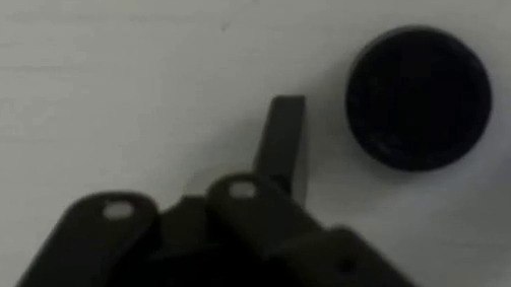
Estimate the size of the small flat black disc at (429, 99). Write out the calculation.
Physical span ≈ 3.2 cm
Edge pixels: (345, 99), (492, 99)
Span in pixels = 492 - 345 = 147 px
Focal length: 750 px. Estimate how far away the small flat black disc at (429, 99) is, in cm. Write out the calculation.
Depth = focal length * physical span / span in pixels = 750 * 3.2 / 147 = 16.3 cm
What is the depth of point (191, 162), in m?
0.167
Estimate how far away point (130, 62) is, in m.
0.163
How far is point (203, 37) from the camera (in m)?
0.163
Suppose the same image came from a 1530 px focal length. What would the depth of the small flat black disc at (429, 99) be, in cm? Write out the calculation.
Depth = focal length * physical span / span in pixels = 1530 * 3.2 / 147 = 33.3 cm
